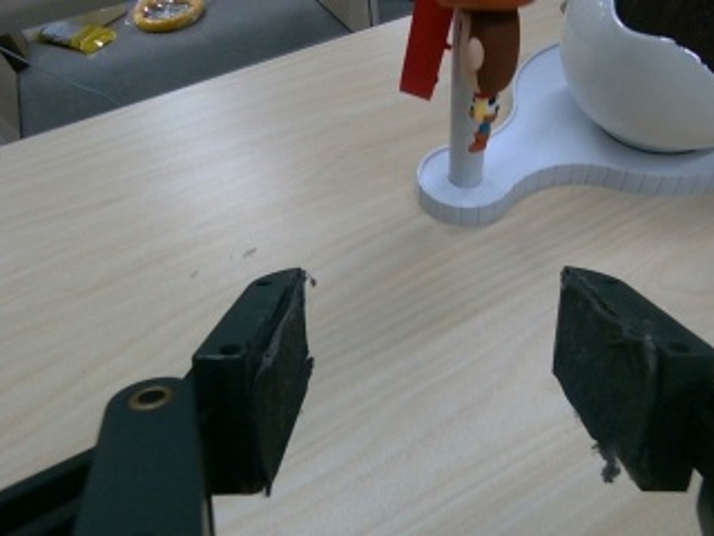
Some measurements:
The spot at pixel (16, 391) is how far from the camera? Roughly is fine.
Looks like 25 centimeters.
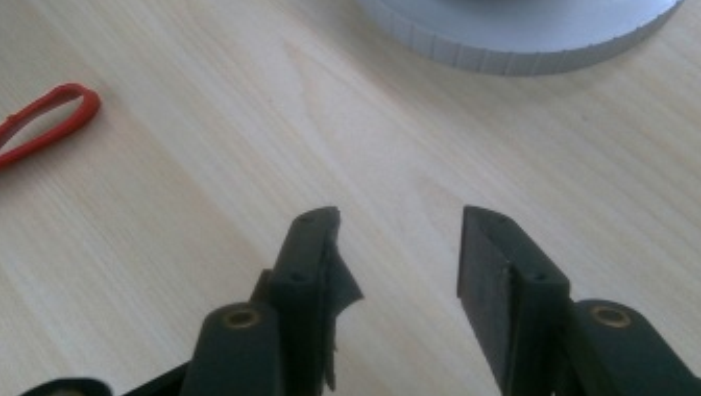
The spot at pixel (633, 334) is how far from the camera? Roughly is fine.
Looks like 6 centimeters.
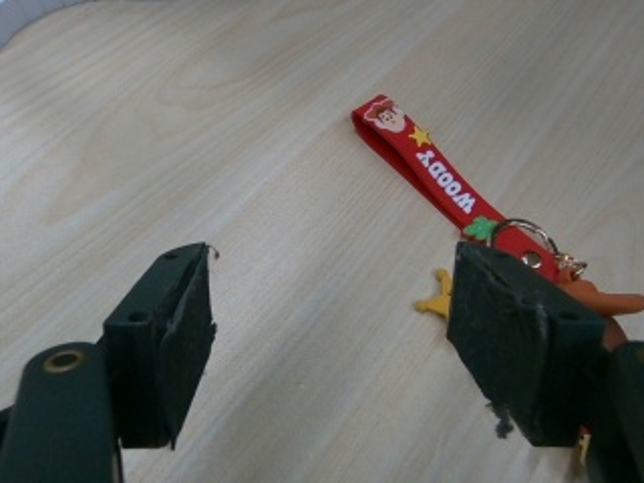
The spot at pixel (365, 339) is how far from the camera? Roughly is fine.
Looks like 16 centimeters.
